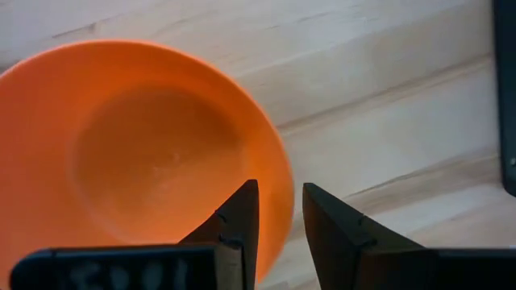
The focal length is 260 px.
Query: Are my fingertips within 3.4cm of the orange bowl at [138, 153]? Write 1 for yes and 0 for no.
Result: 0
